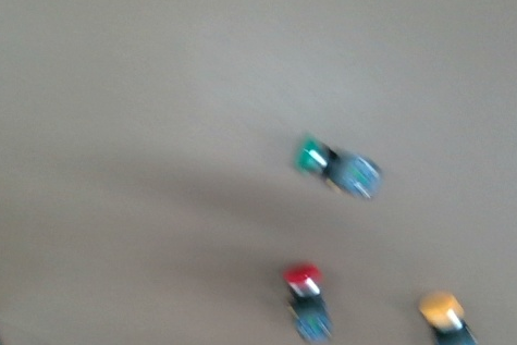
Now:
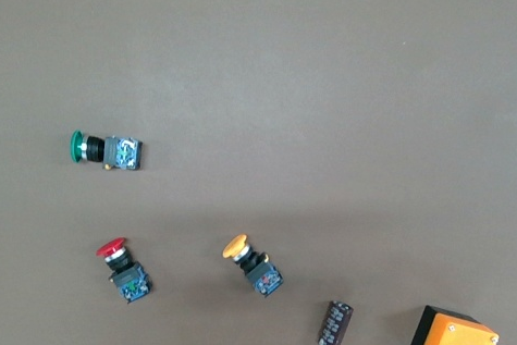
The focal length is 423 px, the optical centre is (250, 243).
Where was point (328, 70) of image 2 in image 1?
out of view
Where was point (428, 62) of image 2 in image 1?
out of view
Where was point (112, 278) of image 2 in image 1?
[293, 305]
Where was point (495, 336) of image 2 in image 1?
out of view
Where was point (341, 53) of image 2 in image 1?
out of view
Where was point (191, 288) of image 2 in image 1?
[368, 337]
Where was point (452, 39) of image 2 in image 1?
out of view
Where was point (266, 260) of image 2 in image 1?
[470, 332]
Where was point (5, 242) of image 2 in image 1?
[181, 236]
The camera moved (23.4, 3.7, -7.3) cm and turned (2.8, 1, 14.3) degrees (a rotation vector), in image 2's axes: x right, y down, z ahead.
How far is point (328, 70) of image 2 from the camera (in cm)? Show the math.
Match in image 1: out of view, so can't triangulate
Depth ≈ 51.0 cm
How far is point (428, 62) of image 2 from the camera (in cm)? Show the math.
Match in image 1: out of view, so can't triangulate
Depth ≈ 51.2 cm
